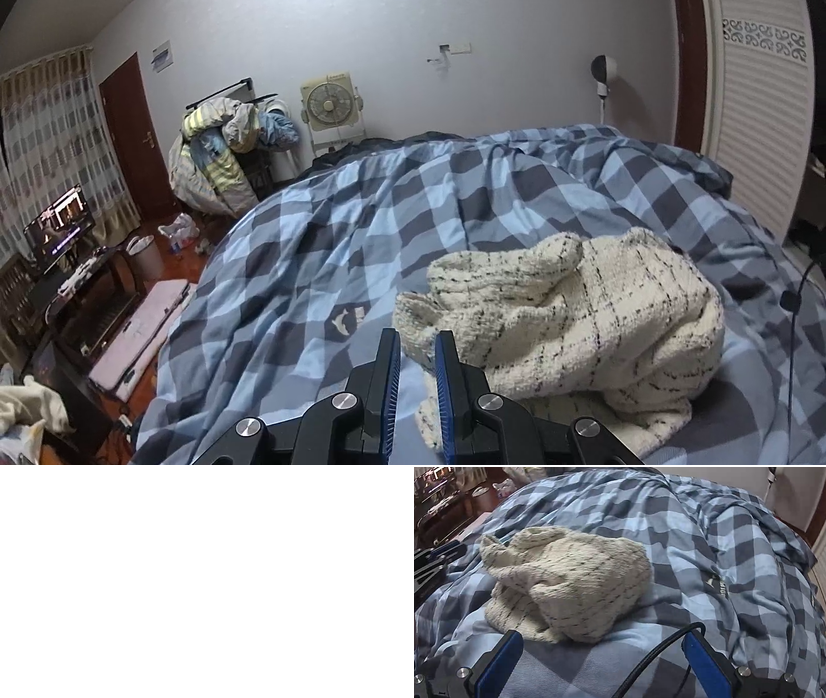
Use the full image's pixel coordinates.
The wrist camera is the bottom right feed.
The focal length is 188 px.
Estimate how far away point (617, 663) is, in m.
0.165
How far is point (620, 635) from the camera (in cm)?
18.9
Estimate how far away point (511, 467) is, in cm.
149.4
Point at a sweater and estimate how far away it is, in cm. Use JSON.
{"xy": [572, 578], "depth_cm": 16.4}
